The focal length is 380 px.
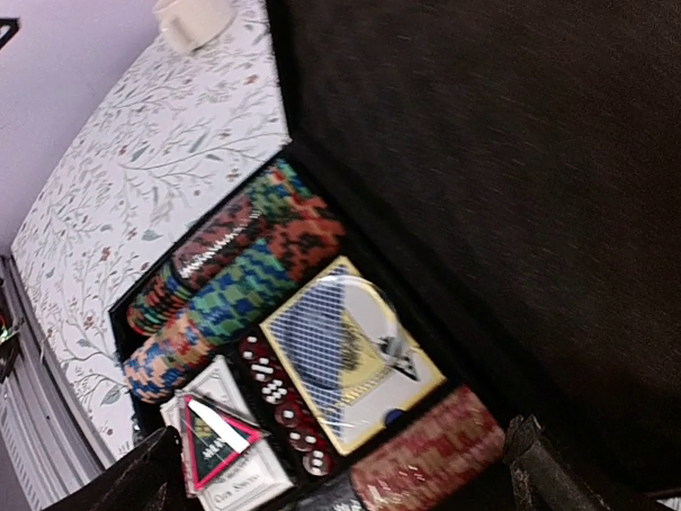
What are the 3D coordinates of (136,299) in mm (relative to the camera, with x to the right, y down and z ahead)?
(-152, 33, 258)

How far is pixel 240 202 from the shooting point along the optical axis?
0.246 metres

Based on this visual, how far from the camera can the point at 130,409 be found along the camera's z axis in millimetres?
269

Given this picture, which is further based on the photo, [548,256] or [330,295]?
[330,295]

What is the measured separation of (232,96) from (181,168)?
0.098 m

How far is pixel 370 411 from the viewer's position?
17.9cm

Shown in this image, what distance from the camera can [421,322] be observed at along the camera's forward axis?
17.9cm

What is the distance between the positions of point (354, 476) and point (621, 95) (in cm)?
17.6

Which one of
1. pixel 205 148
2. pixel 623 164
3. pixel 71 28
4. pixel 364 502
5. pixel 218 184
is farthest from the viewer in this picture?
pixel 71 28

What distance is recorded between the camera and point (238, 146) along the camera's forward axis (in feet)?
1.121

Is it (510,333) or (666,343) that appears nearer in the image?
(666,343)

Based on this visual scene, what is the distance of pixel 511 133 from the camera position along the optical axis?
109mm

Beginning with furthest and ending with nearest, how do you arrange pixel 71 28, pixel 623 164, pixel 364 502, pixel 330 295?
1. pixel 71 28
2. pixel 330 295
3. pixel 364 502
4. pixel 623 164

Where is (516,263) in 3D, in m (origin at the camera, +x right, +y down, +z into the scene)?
(0.068, 0.003, 0.139)

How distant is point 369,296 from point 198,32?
1.558 ft

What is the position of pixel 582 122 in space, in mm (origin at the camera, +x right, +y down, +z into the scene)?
(63, -35, 82)

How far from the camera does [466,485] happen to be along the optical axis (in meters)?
0.147

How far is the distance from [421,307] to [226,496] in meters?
0.156

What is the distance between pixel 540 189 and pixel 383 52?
0.085 m

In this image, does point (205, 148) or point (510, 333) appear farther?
point (205, 148)

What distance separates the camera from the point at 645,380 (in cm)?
9.6

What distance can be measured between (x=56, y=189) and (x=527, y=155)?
0.655 m

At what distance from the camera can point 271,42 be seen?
20.5 centimetres
